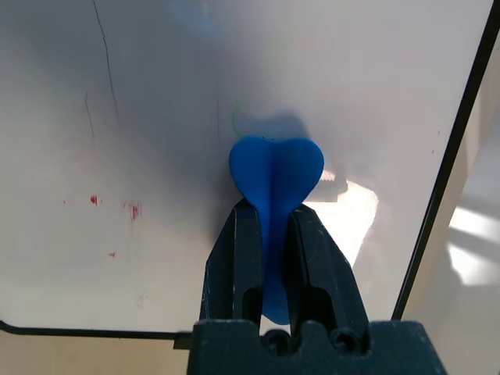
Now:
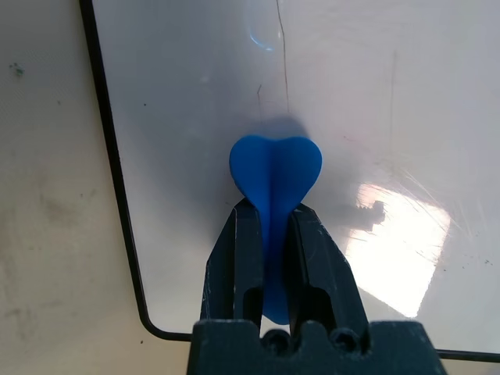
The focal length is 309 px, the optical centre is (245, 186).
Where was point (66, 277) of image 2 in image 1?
out of view
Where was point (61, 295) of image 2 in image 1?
out of view
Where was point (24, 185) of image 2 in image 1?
out of view
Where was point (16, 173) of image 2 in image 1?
out of view
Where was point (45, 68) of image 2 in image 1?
out of view
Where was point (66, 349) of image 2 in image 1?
out of view
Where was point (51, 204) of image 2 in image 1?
out of view
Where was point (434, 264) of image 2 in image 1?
hidden
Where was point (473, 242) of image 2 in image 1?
hidden
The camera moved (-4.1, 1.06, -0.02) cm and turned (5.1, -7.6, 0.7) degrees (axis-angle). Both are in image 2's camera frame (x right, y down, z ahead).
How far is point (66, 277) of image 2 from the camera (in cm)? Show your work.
Match in image 1: out of view, so can't triangulate
Depth: about 13.0 cm
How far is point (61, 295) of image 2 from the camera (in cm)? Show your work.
Match in image 1: out of view, so can't triangulate
Depth: about 13.0 cm
